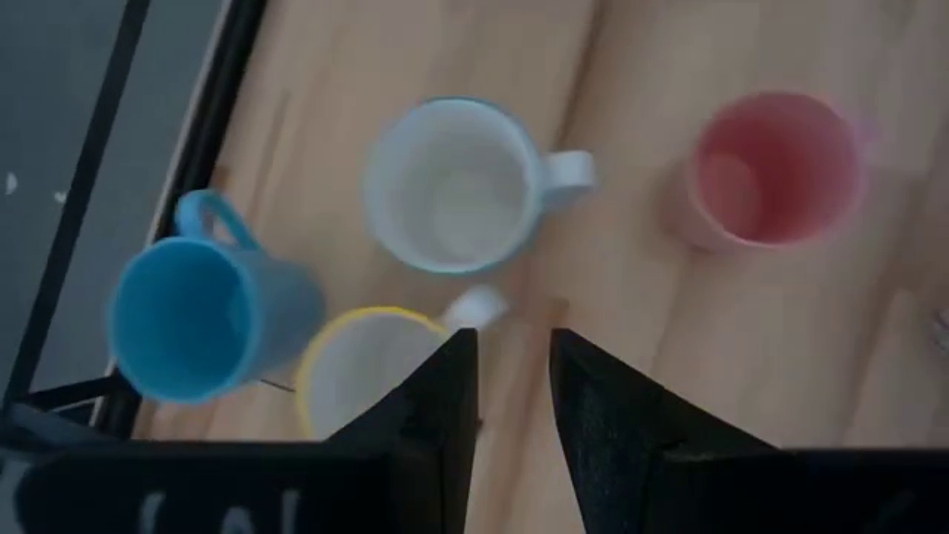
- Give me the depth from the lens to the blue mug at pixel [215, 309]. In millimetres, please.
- Around 312 mm.
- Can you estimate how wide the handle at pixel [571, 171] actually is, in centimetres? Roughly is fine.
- Around 2 cm.
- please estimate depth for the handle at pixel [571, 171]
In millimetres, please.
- Around 222 mm.
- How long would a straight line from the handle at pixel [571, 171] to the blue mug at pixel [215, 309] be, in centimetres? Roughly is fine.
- Around 24 cm.
